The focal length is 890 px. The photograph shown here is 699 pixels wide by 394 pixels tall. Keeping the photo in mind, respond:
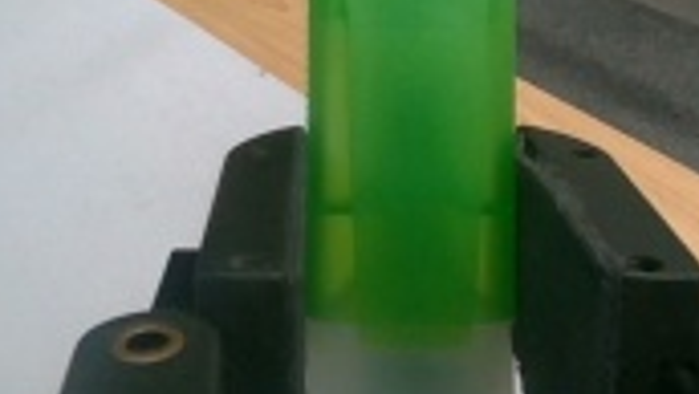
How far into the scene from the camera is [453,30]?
9.3 centimetres

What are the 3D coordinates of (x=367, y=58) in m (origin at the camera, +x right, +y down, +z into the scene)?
(0.002, -0.015, 0.092)

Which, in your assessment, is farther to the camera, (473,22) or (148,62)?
(148,62)

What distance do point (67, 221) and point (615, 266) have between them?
29.3 centimetres

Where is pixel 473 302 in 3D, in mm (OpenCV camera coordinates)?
(13, 11, 93)

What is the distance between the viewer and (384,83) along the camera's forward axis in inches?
3.63

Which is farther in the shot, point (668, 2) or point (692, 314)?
point (668, 2)

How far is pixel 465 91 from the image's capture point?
0.093 m

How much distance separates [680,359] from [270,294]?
3.5 cm

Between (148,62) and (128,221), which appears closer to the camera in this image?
(128,221)

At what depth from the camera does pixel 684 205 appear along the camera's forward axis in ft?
1.214

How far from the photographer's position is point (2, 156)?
14.19 inches

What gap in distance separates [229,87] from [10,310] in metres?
0.139

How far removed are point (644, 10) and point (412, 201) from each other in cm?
154.7

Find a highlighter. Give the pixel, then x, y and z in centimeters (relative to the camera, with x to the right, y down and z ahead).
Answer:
(408, 278), at (0.6, 0.8, 9.3)

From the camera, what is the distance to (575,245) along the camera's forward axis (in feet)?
0.265

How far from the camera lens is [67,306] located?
12.19 inches

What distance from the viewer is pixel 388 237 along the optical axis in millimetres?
93
